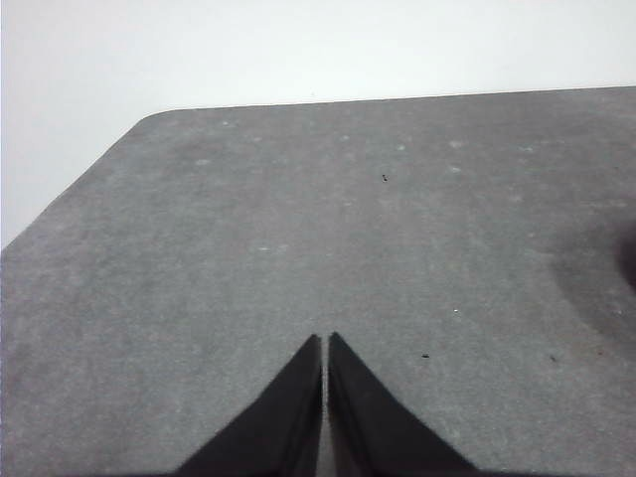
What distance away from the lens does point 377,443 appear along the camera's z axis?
0.239 ft

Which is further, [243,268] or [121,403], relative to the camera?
[243,268]

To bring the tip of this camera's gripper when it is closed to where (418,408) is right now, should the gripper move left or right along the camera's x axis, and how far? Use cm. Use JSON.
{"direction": "right", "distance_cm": 4.8}

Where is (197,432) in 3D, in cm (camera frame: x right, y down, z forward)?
(-6.6, 10.0, 23.4)

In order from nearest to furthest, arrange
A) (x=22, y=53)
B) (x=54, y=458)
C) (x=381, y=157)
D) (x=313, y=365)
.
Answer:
(x=313, y=365), (x=54, y=458), (x=381, y=157), (x=22, y=53)

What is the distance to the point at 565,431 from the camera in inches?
8.83

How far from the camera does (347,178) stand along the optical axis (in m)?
0.472

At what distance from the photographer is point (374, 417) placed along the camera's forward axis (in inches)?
3.16

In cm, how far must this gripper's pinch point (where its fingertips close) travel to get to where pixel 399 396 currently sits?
14.1

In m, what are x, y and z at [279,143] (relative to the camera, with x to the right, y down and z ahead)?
(-0.057, -0.120, 0.565)

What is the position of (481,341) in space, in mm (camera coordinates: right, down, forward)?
(95, 62, 276)

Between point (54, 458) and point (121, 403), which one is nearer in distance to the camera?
point (54, 458)

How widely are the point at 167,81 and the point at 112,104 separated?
0.093m

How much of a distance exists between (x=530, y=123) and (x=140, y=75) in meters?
0.543

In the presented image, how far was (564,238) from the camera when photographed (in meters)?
0.361

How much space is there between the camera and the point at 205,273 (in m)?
0.346

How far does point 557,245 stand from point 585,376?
13.0 cm

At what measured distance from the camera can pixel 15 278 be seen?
352 mm

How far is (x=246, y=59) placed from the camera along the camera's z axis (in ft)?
2.139

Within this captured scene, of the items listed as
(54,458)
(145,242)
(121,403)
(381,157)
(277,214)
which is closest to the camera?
(54,458)

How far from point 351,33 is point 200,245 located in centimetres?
41.6

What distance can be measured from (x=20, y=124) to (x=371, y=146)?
54.5cm

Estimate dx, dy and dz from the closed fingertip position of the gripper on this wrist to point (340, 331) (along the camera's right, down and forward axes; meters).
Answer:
(0.009, 0.029, 0.165)

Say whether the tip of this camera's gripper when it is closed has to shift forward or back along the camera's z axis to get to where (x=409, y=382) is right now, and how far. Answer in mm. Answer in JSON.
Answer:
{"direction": "forward", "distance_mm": 130}

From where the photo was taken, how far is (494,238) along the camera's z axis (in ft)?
1.202

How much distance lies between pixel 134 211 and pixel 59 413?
0.745 ft
